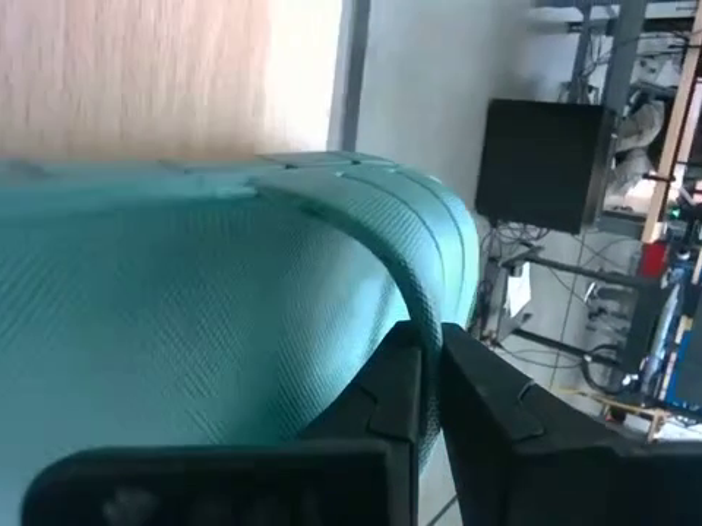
Estimate, in the real 3D scene, the distance from the slide located at 148,322 to the spot at 356,89. Roughly is fine. 1.63 m
How far off is the spot at 478,493 from whoever took this picture? Roughly is fine. 0.07 m
How far away from the viewer does the slide located at 148,322 sit? Roughly is fine. 0.11 m
Which one is deeper in the image, the spot at 103,262 or the spot at 394,418? the spot at 103,262
